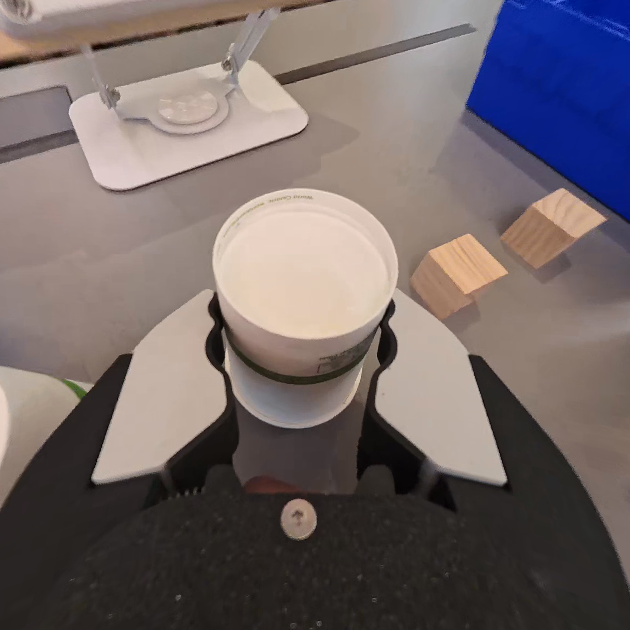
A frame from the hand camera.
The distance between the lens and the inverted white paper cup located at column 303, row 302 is 0.094 m.
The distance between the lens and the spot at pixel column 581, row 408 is 0.207 m.
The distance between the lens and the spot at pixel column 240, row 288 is 0.094 m.
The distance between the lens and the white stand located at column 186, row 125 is 0.302 m.
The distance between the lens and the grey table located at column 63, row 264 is 0.229 m.
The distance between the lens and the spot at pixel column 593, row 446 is 0.196 m.
